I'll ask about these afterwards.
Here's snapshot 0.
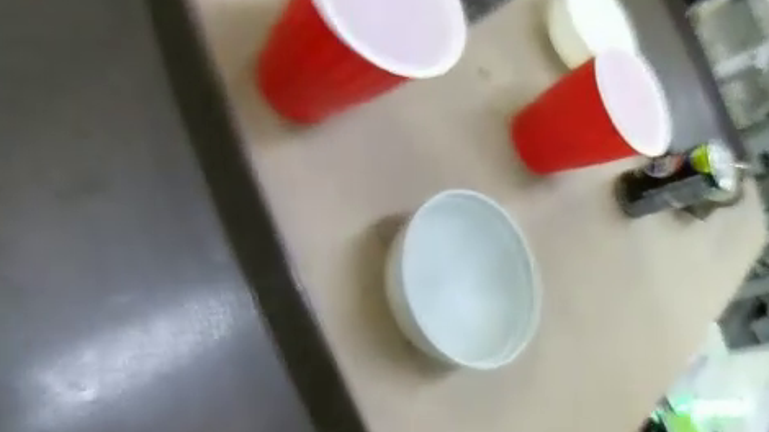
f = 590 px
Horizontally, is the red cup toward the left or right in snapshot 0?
right
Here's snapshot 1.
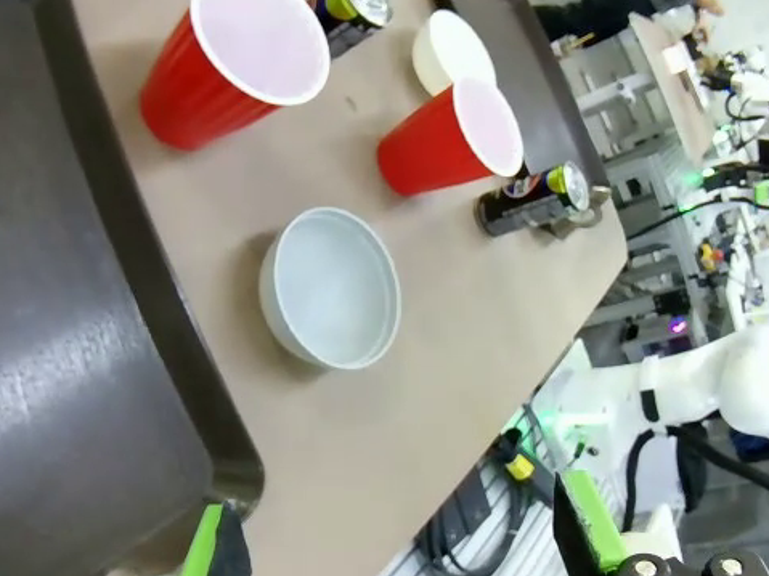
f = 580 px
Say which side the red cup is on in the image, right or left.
left
